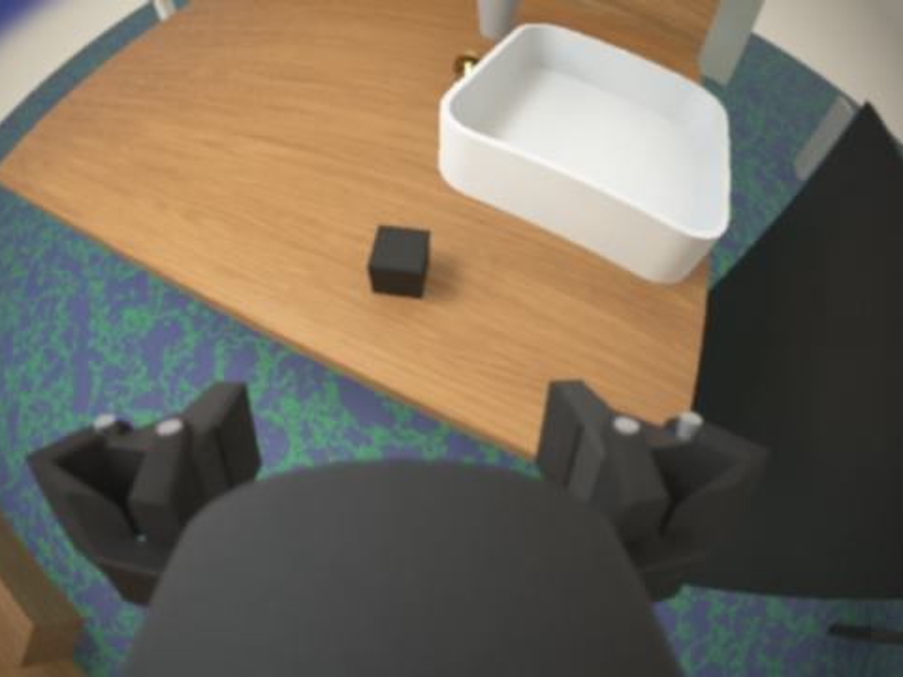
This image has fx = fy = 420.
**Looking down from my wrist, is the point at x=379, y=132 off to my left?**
yes

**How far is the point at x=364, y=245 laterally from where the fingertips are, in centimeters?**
Close to 2.8 centimeters to the left.

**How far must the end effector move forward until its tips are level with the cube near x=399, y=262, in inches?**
The cube near x=399, y=262 is 8.5 inches ahead.

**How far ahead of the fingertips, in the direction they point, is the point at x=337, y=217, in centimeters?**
Roughly 30.5 centimeters ahead of the tips.

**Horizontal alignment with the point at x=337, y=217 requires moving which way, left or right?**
I'd say left.

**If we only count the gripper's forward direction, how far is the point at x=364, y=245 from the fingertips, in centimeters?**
Around 27.9 centimeters to go.

